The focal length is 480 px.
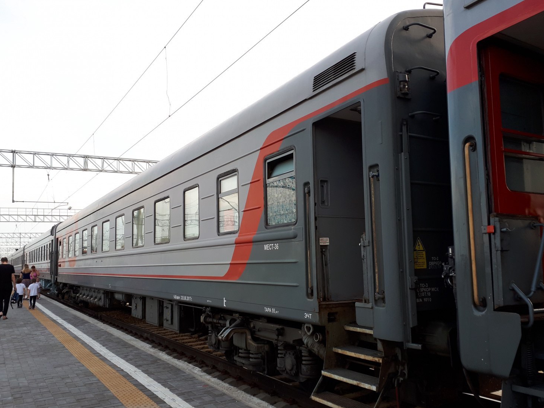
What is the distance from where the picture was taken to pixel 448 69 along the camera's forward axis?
3578 millimetres

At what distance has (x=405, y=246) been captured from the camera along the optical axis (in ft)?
12.8

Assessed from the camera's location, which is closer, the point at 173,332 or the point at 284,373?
the point at 284,373

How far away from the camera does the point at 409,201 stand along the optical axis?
155 inches

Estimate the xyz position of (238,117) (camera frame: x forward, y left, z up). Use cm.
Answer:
(644, 44, 117)

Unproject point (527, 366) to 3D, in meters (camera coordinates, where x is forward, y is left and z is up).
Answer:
(3.16, -1.71, -1.09)

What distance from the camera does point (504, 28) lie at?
10.4 ft

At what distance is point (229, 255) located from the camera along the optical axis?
6273 millimetres

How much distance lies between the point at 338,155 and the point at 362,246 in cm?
118

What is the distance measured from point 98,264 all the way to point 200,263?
7.43 m

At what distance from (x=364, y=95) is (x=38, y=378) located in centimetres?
546

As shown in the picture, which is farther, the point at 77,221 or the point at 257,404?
the point at 77,221

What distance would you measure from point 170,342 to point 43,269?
18.7 m

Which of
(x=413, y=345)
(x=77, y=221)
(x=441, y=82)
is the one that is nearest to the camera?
(x=413, y=345)

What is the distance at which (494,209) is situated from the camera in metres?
3.27

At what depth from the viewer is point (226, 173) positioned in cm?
649

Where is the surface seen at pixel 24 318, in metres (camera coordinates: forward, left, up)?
(12.99, 6.70, -3.11)

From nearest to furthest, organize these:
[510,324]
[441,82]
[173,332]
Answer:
[510,324] < [441,82] < [173,332]

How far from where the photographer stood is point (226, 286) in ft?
20.8

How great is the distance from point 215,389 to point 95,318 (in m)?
9.06

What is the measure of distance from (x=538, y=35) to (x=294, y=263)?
2.94m

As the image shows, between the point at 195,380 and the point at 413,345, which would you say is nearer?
the point at 413,345

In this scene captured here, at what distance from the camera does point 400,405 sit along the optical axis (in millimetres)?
4485
